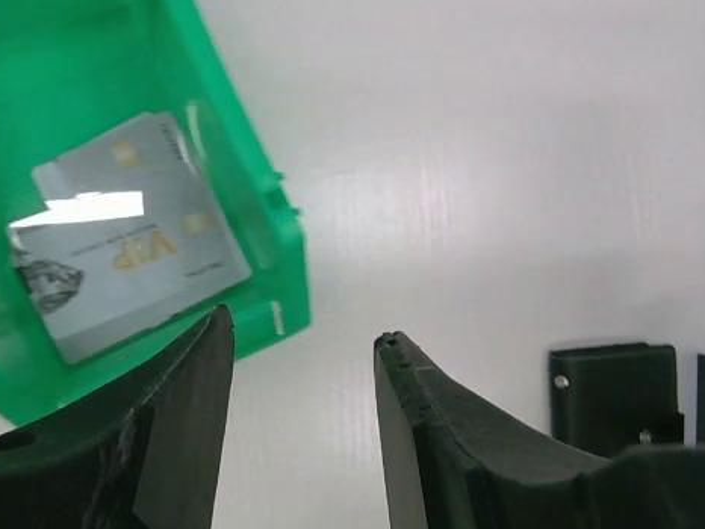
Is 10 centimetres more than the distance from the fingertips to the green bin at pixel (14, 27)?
Nope.
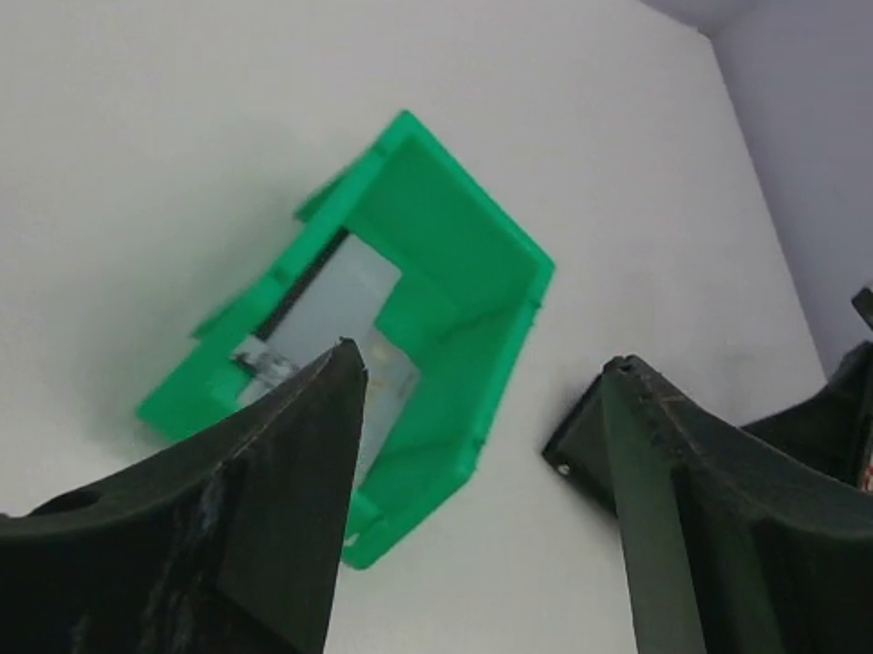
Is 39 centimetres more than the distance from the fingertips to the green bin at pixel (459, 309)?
Yep.
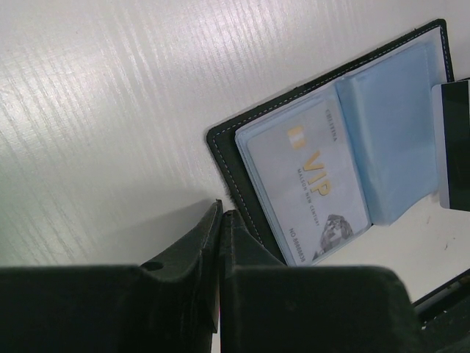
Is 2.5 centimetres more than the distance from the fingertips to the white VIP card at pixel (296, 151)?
Nope.
